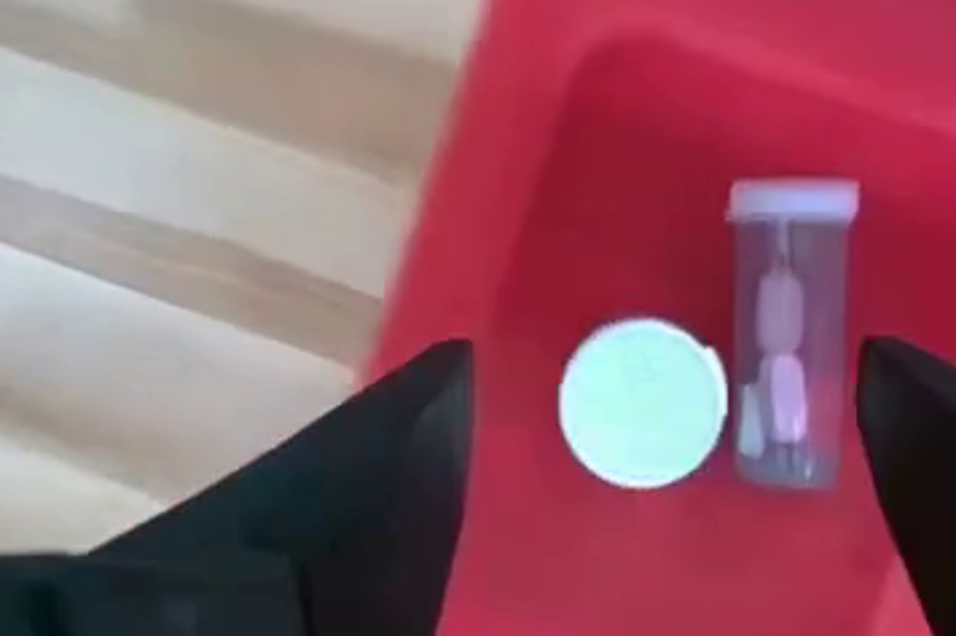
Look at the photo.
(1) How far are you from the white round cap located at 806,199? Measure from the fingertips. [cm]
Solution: 9.1 cm.
